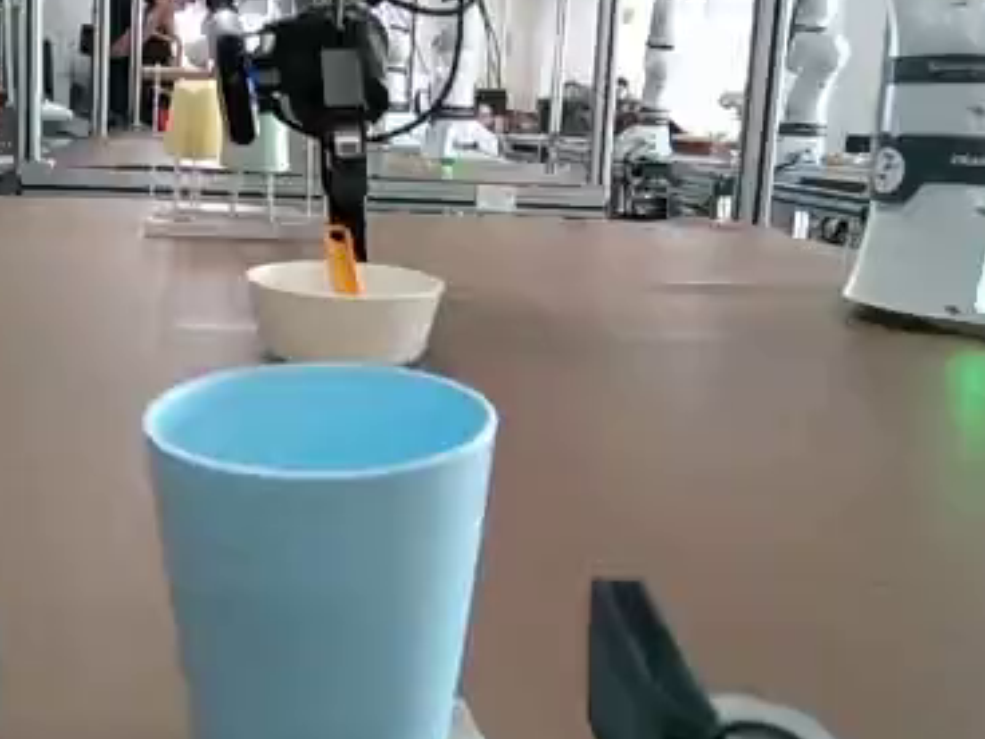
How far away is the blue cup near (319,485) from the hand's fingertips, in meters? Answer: 0.037 m.
